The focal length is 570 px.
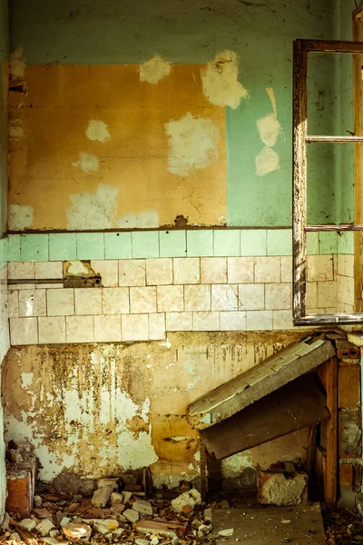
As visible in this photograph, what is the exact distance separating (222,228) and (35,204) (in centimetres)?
135

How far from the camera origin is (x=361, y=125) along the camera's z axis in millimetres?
3719

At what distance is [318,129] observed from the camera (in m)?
4.13

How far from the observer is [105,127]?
401cm

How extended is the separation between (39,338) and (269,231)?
1.82 metres

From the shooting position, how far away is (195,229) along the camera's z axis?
4.08 meters

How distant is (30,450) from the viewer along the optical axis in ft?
13.3

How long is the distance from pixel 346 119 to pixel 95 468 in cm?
307

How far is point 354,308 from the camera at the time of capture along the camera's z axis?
12.6ft

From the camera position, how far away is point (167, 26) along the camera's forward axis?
4.00 metres

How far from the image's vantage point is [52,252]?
4.03 metres

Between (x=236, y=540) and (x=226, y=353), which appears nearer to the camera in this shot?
(x=236, y=540)

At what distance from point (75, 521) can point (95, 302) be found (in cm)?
144

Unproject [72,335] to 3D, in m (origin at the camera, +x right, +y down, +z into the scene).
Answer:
(-0.78, 0.45, 4.05)

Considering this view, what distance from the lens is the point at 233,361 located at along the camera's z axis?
4.14 metres

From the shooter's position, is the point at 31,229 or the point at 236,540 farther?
the point at 31,229

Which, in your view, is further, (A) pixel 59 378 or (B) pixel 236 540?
(A) pixel 59 378

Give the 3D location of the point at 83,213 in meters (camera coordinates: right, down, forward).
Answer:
(-0.70, -0.42, 4.04)

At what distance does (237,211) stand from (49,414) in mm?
2003

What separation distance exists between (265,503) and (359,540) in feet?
2.20

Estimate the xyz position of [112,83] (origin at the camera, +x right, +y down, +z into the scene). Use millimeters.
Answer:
(-485, -1339, 4000)
